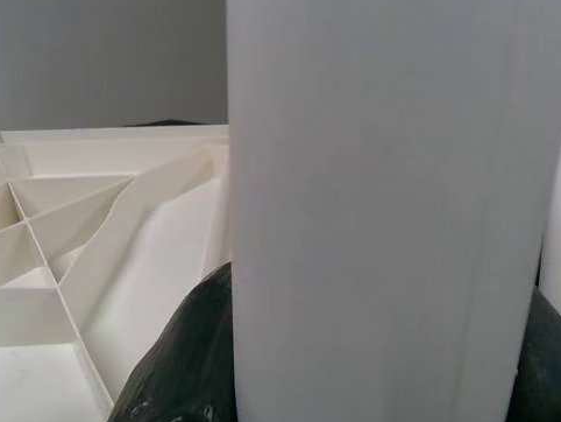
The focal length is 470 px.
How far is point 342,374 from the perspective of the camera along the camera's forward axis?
0.054 m

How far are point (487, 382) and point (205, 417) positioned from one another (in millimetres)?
34

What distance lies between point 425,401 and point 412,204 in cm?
2.3

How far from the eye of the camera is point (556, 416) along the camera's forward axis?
0.170 ft

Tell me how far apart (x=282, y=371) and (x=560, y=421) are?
0.107 feet

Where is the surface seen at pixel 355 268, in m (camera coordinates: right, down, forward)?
(0.009, 0.007, 0.052)

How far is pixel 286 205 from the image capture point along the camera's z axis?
53 millimetres

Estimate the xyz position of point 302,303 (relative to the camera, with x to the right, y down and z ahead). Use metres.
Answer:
(0.003, 0.011, 0.053)

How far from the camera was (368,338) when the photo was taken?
53 millimetres

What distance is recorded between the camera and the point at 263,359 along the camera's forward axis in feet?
0.184

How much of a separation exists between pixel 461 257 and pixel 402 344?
0.012 m

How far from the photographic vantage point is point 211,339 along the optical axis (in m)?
0.062

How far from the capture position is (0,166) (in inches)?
14.89

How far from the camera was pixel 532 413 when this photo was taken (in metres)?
0.054

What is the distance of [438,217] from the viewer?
52 millimetres

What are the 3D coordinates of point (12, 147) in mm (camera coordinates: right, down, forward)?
(-215, -51, 388)
